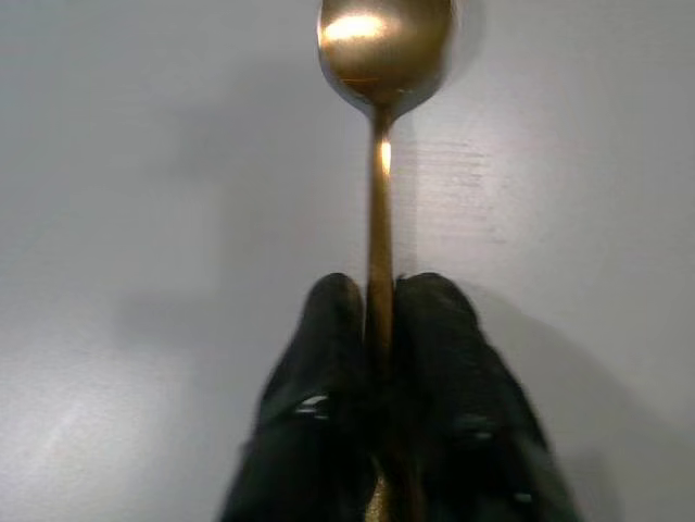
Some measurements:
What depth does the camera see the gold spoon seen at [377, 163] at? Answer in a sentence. Along the camera's viewing axis, the gold spoon seen at [377, 163] is 107 mm out.
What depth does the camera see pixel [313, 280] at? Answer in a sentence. Pixel [313, 280] sits 106 mm from the camera.
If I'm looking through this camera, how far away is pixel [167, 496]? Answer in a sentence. Relative to the camera, pixel [167, 496] sits at a depth of 100 mm.
